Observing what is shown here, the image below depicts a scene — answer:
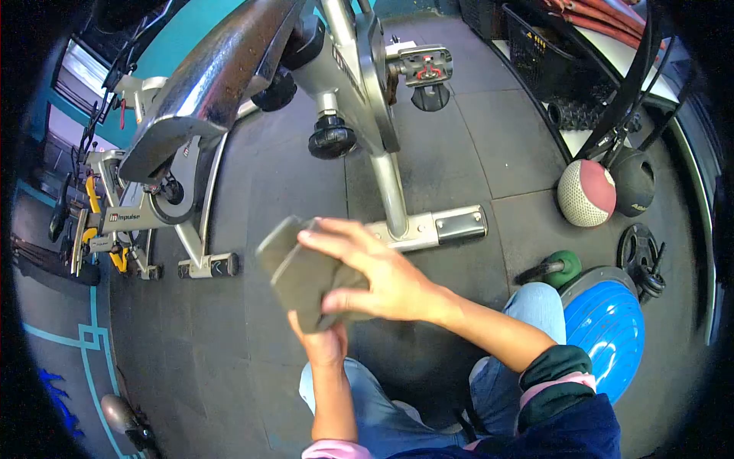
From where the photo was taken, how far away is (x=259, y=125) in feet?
3.866

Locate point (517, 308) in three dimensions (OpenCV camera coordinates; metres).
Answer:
(0.274, 0.148, 0.362)

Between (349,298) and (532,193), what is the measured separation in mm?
783

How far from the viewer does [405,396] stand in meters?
0.619

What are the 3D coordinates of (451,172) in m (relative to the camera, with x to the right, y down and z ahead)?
(0.282, -0.197, 0.774)

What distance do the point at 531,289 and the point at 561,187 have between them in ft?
1.370

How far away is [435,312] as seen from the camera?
238mm

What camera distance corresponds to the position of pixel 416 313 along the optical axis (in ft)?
0.772

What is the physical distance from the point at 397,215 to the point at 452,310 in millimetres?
431

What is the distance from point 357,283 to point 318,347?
0.082 meters

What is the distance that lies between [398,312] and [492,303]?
54.7cm

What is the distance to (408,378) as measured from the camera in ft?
2.052

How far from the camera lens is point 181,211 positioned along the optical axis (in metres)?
0.826

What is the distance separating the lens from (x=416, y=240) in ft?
2.159

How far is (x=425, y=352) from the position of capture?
615 mm

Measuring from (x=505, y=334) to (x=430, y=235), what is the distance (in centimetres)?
43.3

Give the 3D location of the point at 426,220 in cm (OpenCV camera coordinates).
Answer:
(16.0, -2.4, 66.7)

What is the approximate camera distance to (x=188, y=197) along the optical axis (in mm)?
862
